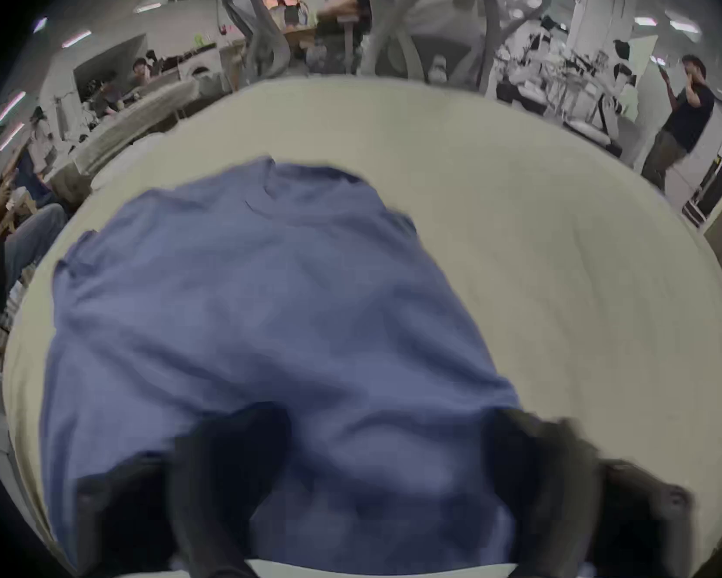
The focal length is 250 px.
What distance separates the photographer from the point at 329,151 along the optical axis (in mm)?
238

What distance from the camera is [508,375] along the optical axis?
10.6 cm

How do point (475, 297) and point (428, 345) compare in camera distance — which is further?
point (475, 297)

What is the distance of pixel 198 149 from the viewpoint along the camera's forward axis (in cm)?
27.9

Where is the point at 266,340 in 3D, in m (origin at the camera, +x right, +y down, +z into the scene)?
(-0.046, 0.025, 0.114)

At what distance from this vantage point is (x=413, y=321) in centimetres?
11.6

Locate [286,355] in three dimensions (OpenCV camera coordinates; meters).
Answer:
(-0.035, 0.030, 0.109)

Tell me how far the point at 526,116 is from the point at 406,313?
694 mm

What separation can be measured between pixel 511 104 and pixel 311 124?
11.137ft

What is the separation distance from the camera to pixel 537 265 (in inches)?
5.88

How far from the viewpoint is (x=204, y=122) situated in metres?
0.372

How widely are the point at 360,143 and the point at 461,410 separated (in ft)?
0.897

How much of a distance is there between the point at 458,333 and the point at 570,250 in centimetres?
15.1

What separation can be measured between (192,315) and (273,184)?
0.130 meters

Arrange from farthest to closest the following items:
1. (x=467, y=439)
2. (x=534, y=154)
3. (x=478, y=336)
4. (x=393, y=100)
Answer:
(x=393, y=100) > (x=534, y=154) > (x=478, y=336) > (x=467, y=439)

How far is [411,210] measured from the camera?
0.583ft

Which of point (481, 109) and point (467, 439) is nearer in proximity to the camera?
point (467, 439)

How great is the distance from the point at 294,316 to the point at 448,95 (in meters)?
0.628

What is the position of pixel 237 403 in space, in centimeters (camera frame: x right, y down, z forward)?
(-5.9, 5.2, 9.9)

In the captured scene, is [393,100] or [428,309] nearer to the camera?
[428,309]

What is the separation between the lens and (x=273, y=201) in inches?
7.10

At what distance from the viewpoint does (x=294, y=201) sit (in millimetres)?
180

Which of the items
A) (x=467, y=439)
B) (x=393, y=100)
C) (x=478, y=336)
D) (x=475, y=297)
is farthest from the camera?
(x=393, y=100)
